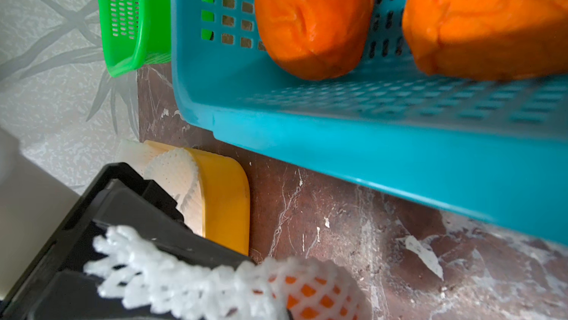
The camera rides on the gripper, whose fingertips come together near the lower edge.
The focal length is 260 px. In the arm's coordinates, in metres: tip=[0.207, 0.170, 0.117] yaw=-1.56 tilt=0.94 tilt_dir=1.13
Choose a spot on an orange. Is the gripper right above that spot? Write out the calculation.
Orange: at (325, 317)
Where the gripper would land: (408, 246)
Gap right in the image ~ 0.012 m (as if seen from straight overhead; perspective puts the point's pixel left of the landing spot)
Gap up in the image ~ -0.001 m
Image right, in the arm's axes = (cos(yaw), sin(yaw)) = (cos(-1.56), sin(-1.56)) = (0.011, -1.000)
Image up, in the arm's axes = (-sin(yaw), cos(yaw)) = (1.000, 0.011)
Move = gap right * image right + gap up * image up = 0.012 * (0.011, -1.000) + (-0.001) * (1.000, 0.011) = (-0.001, -0.012) m
New position = tip + move = (0.207, 0.170) + (-0.001, -0.012) = (0.206, 0.158) m
Distance to move = sqrt((-0.001)**2 + (-0.012)**2) = 0.012 m
Lined up (within 0.02 m)? 0.012 < 0.02, so yes
